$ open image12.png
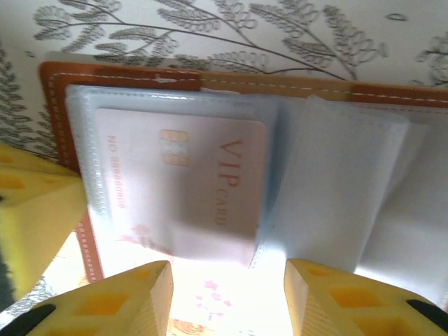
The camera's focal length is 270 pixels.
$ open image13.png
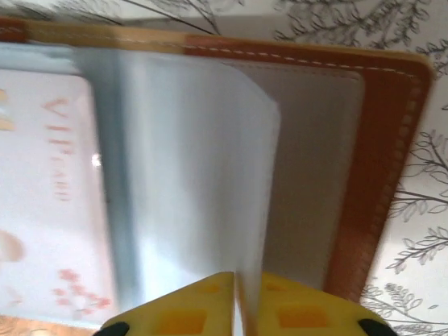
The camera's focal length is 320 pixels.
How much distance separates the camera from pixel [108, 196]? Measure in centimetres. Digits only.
9.4

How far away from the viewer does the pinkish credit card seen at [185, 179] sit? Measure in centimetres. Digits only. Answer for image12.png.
8.8

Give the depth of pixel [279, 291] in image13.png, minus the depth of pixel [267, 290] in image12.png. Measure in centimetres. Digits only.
-3.1

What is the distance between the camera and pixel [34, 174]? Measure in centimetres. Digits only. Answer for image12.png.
9.2

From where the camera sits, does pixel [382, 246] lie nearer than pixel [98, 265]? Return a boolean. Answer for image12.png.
True

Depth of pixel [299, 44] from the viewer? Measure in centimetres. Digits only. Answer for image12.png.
7.8

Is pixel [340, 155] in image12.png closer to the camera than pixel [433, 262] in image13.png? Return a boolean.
True

